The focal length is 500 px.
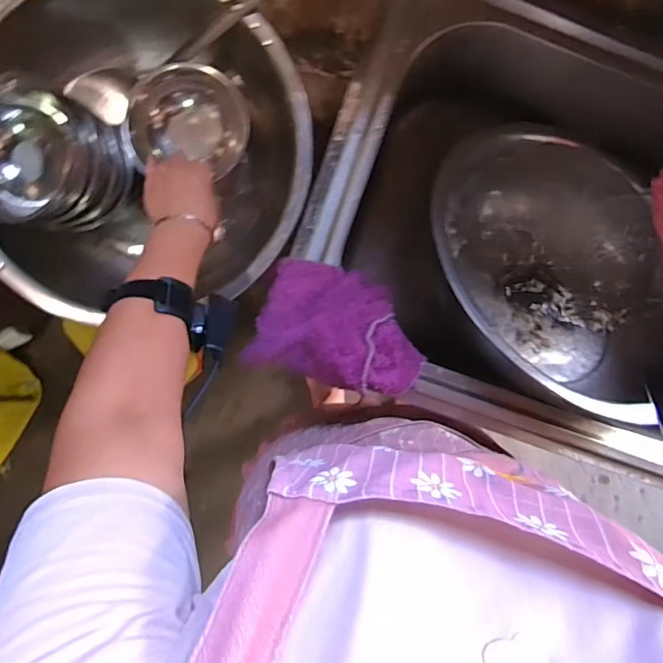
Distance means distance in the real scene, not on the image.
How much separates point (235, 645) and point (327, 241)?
0.424 metres

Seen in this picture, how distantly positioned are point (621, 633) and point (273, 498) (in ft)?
0.545

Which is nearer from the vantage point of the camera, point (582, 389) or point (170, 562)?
point (170, 562)

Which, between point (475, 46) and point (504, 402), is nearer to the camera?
point (504, 402)

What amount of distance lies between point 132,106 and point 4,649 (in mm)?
525

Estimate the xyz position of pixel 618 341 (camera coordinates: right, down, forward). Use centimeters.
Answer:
(40.6, 1.5, 70.9)

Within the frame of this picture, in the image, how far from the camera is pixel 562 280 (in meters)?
0.727

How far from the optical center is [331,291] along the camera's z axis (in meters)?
0.538

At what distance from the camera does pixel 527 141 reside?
69.2 cm

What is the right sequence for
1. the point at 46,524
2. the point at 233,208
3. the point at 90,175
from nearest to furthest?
the point at 46,524
the point at 90,175
the point at 233,208

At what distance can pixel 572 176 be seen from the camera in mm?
708

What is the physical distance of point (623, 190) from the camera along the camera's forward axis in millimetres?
708

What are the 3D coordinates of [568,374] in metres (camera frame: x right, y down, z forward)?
(0.319, 0.057, 0.673)

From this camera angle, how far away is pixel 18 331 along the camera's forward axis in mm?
1214

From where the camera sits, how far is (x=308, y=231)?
538 mm

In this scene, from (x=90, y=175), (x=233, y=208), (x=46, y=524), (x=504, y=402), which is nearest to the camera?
(x=46, y=524)

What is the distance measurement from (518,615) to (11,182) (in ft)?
1.896

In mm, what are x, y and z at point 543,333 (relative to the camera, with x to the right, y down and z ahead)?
(297, 3, 699)

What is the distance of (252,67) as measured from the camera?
566mm

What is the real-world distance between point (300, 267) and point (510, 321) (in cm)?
32.8

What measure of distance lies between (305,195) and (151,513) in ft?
1.228

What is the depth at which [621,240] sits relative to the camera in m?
0.724

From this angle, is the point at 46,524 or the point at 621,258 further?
the point at 621,258
